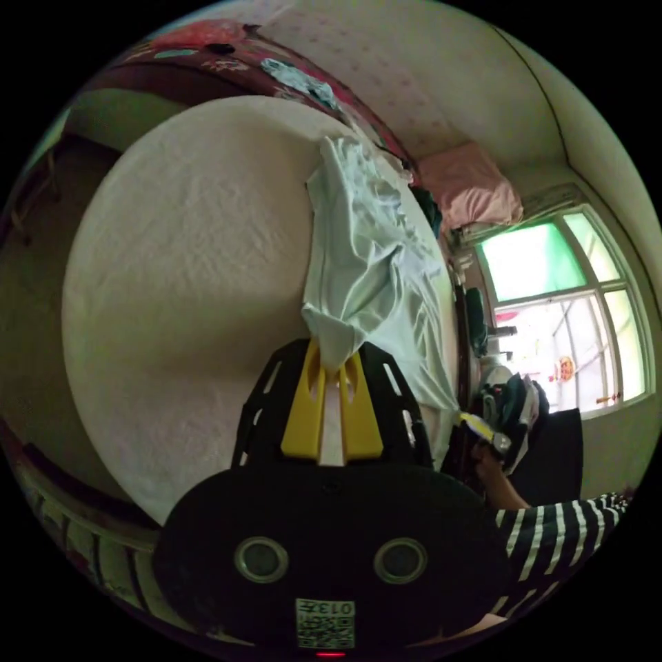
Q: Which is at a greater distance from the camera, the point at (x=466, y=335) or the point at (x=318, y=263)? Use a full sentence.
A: Between the point at (x=466, y=335) and the point at (x=318, y=263), the more distant from the lens is the point at (x=466, y=335).
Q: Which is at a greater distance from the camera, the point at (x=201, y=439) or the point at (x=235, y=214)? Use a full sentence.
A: Between the point at (x=201, y=439) and the point at (x=235, y=214), the more distant from the lens is the point at (x=235, y=214).
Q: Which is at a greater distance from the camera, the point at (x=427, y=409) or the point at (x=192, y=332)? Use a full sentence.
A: Between the point at (x=427, y=409) and the point at (x=192, y=332), the more distant from the lens is the point at (x=427, y=409).
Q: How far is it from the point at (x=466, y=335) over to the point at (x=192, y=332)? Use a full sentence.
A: The 3D distance between the point at (x=466, y=335) and the point at (x=192, y=332) comes to 82.9 centimetres.
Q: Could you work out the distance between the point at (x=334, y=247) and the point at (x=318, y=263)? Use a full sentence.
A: Measured point to point, the point at (x=334, y=247) and the point at (x=318, y=263) are 2.7 centimetres apart.
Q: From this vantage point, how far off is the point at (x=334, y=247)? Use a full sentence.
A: The camera sees the point at (x=334, y=247) at a depth of 19.1 centimetres.
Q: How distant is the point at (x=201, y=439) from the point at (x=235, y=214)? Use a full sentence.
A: The point at (x=201, y=439) lies at a distance from the point at (x=235, y=214) of about 17.1 centimetres.
